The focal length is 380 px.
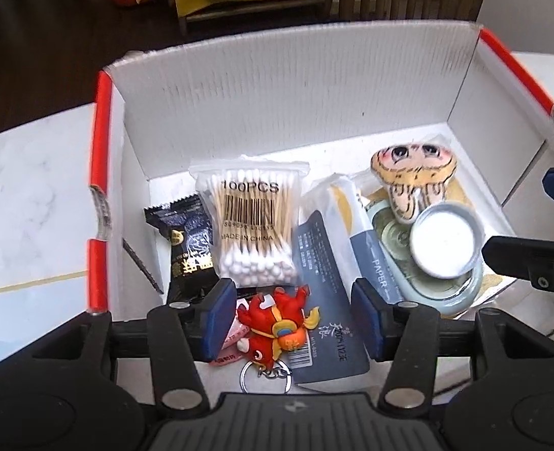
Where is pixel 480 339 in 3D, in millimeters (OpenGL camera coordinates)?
(47, -28, -78)

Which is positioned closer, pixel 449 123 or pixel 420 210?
pixel 420 210

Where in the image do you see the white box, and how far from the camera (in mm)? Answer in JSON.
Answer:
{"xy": [298, 95], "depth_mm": 260}

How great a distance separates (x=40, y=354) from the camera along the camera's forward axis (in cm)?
7.1

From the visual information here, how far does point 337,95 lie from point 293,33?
0.067 meters

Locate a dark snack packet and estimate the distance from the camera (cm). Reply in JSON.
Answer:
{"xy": [189, 248], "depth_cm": 22.3}

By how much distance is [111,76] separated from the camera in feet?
0.670

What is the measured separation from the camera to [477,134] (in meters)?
0.285

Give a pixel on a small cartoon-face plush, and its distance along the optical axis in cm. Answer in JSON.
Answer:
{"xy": [413, 172], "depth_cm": 20.8}

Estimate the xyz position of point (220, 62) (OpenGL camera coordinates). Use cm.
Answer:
(-3.6, 10.2, -22.2)

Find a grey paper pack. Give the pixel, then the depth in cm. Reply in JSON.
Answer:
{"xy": [328, 279], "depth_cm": 19.8}

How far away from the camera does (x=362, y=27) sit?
0.223 metres

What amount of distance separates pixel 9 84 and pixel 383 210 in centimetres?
214.3

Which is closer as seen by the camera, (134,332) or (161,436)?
(161,436)

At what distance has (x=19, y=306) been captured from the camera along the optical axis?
0.234 m

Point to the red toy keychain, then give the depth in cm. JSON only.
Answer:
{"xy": [275, 327], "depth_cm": 19.3}

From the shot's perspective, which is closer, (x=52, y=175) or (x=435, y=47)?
(x=435, y=47)

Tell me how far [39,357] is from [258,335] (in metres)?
0.139

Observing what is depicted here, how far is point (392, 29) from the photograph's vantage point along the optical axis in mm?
228

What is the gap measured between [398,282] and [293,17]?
1.862 metres

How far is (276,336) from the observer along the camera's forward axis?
0.639ft

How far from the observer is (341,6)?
78.5cm
